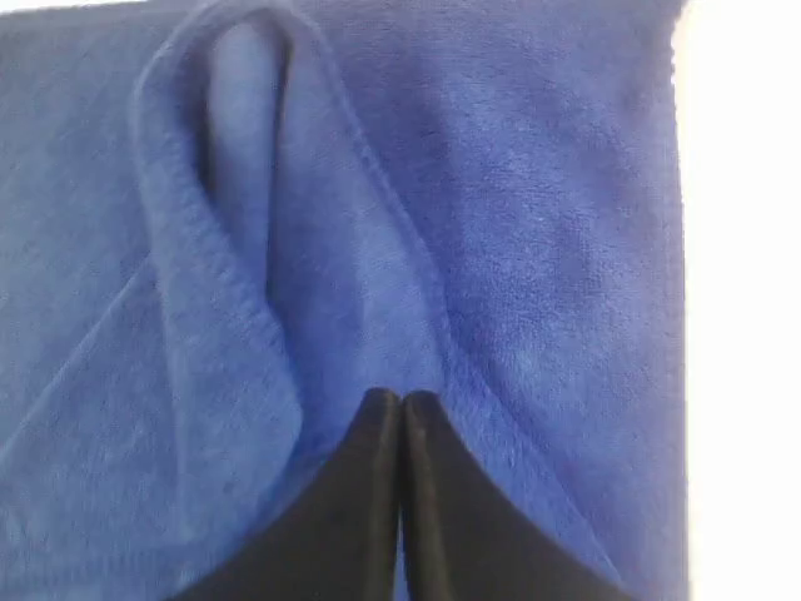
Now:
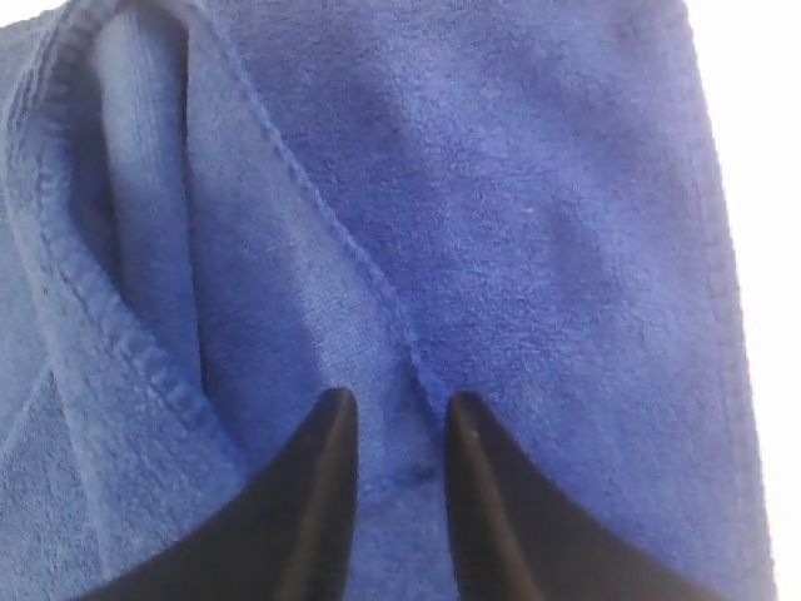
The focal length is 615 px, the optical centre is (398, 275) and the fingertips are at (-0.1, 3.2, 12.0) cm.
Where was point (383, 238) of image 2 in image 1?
[422, 226]
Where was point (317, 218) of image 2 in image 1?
[379, 198]
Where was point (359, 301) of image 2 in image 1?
[400, 266]
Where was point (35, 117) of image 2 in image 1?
[166, 93]
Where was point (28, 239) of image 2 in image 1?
[157, 186]
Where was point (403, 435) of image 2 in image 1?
[423, 369]
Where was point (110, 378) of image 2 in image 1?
[211, 301]
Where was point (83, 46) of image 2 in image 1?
[205, 41]
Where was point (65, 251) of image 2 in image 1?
[187, 200]
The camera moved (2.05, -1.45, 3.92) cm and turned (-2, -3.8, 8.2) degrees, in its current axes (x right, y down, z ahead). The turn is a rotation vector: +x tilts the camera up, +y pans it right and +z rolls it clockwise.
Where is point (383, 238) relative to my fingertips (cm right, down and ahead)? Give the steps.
Same point in image 1: (422, 226)
Lens distortion: small
With the camera's turn undone = (422, 226) rotated by (2, 3.8, -8.2) degrees = (454, 198)
Shift in x = 454 - 383 = 71 px
Pixels from centre = 454 - 398 = 56 px
Depth = (focal length · move right - pixels from centre · move ahead) / shift = (615 · 2.05 - 56 · 3.92) / 71 = (1260.75 - 219.52) / 71 = 1041.23 / 71 = 14.7 cm
Right of the camera = (x - centre x) · depth / focal length = (383 - 398) · 14.7 / 615 = -0.4 cm
Down from the camera = (y - centre y) · depth / focal length = (238 - 275) · 14.7 / 615 = -0.9 cm
From the fingertips = (right, down, depth) - fingertips = (-0.4, -0.9, 14.7) - (-0.1, 3.2, 12.0) = (-0.3, -4.1, 2.7) cm
Would closing now pinch that exact spot? no
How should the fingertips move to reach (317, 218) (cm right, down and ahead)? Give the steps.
Same point in image 1: (379, 198)
Lens distortion: small
With the camera's turn undone = (379, 198) rotated by (2, 3.8, -8.2) degrees = (407, 177)
Shift in x = 407 - 317 = 90 px
Pixels from centre = 407 - 398 = 9 px
Depth = (focal length · move right - pixels from centre · move ahead) / shift = (615 · 2.05 - 9 · 3.92) / 90 = (1260.75 - 35.28) / 90 = 1225.47 / 90 = 13.6 cm
Right of the camera = (x - centre x) · depth / focal length = (317 - 398) · 13.6 / 615 = -1.8 cm
Down from the camera = (y - centre y) · depth / focal length = (218 - 275) · 13.6 / 615 = -1.3 cm
From the fingertips = (right, down, depth) - fingertips = (-1.8, -1.3, 13.6) - (-0.1, 3.2, 12.0) = (-1.7, -4.5, 1.6) cm
Would closing now pinch that exact spot? no
